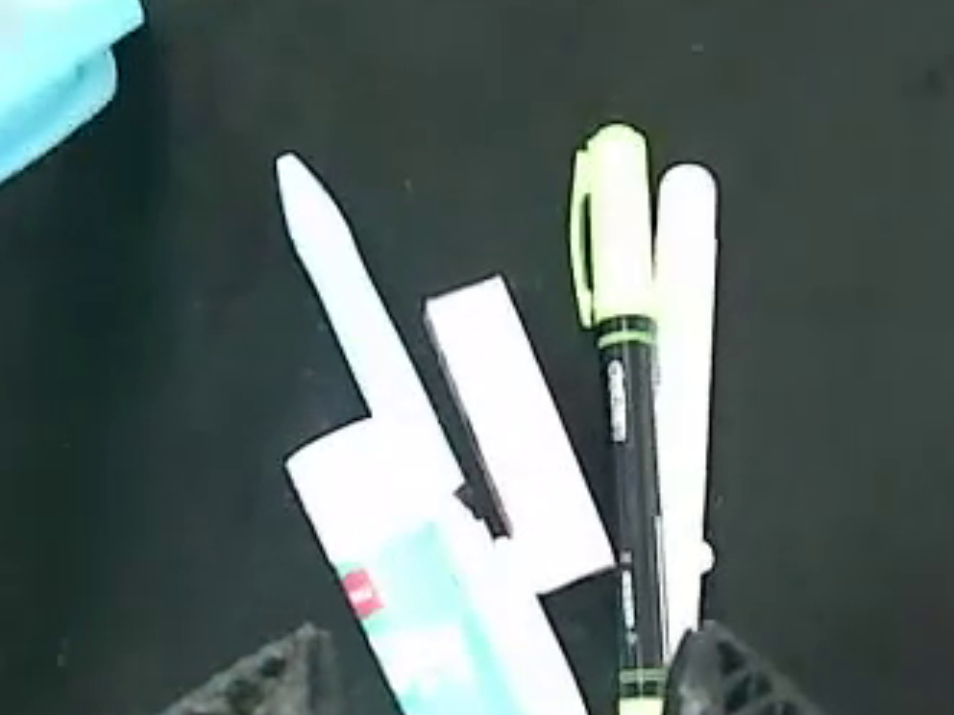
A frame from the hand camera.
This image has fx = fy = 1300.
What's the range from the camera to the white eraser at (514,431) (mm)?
Around 267 mm.
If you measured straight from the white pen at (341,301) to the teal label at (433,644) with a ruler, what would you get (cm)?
The distance is about 7.3 cm.
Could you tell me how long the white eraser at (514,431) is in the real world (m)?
About 0.065 m, I think.
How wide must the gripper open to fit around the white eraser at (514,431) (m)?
I'd say 0.018 m.
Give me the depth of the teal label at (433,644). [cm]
The teal label at (433,644) sits about 25.9 cm away.
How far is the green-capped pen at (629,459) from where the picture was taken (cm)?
Its depth is about 26.5 cm.
